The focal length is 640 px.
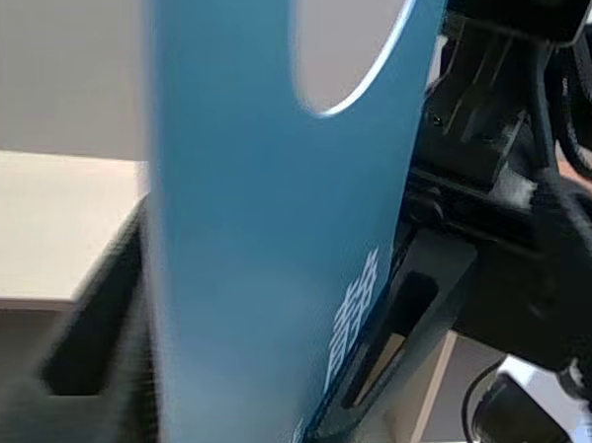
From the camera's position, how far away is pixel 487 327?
214 millimetres

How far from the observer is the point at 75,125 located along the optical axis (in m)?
1.049

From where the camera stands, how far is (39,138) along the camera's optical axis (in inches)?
41.15

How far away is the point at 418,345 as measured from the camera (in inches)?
6.94

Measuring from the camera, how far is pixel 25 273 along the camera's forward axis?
0.785m

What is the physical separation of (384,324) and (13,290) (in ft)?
2.247

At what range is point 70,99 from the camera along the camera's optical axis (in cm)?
102.6

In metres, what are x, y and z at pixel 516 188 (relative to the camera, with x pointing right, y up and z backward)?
(0.069, 0.010, -0.198)

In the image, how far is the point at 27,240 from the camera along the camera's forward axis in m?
0.846

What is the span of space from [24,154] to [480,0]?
0.996 metres

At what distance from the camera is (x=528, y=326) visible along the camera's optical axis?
0.208 meters

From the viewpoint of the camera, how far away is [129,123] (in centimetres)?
106.5

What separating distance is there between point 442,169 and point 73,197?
856 mm

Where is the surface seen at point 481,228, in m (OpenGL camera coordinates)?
(0.057, -0.002, -0.195)

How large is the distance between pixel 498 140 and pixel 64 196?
0.861 metres

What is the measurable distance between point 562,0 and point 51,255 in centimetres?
77.2

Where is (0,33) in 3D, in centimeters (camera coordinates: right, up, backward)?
(-44.2, 28.2, -95.7)
